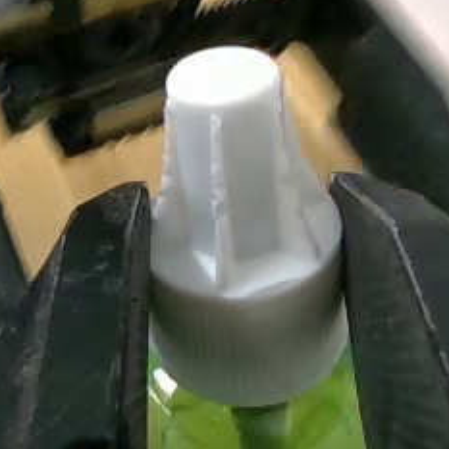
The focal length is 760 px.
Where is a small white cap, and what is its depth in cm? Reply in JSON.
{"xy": [247, 305], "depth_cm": 8.6}
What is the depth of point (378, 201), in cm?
8.6
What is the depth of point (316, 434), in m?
0.10
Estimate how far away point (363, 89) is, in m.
0.15
